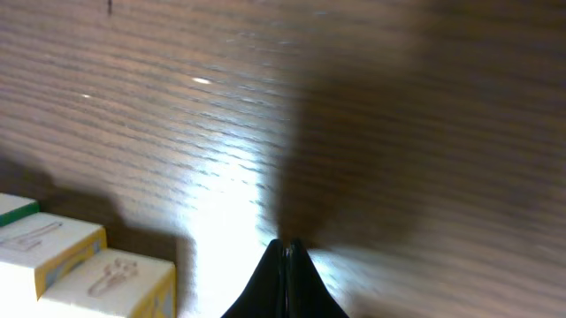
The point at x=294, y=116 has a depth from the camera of 8.9 cm.
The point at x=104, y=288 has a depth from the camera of 9.3 cm.
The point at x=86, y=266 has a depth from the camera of 10.1 cm.
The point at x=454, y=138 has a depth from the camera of 8.3 cm.
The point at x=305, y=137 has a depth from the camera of 9.0 cm.
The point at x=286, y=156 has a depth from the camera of 9.2 cm.
